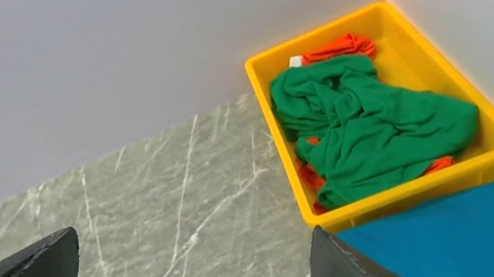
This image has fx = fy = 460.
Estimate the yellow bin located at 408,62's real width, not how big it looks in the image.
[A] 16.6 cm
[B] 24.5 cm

[B]

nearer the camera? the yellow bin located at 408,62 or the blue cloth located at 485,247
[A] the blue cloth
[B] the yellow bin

[A]

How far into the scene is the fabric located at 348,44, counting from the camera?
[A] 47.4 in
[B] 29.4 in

[B]

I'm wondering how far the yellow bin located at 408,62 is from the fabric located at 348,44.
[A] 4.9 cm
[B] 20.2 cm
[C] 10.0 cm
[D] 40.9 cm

[C]

